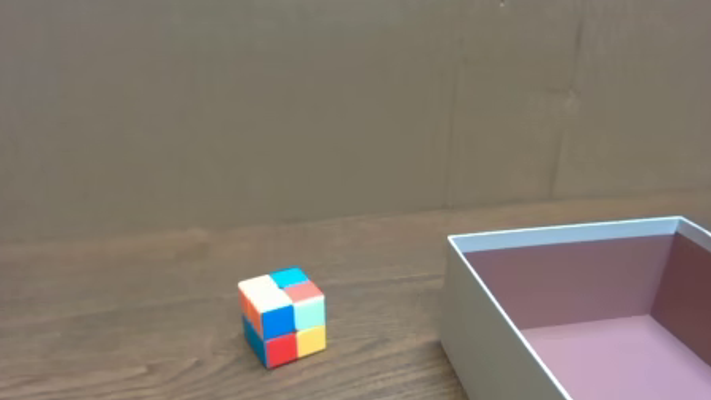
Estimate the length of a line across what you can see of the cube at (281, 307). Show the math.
True span ≈ 6.5 cm
Opposite edges: (272, 274), (296, 358)
Span in pixels = √((296 - 272)² + (358 - 274)²) = 87 px
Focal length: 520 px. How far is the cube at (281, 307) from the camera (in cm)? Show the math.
Distance = focal length × true span / span in pixels = 520 × 6.5 / 87 = 38.9 cm
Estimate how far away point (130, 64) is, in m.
0.503
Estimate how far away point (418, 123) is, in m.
0.589
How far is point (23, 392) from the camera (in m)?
0.356
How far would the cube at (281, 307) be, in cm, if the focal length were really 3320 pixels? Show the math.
Distance = focal length × true span / span in pixels = 3320 × 6.5 / 87 = 248.0 cm
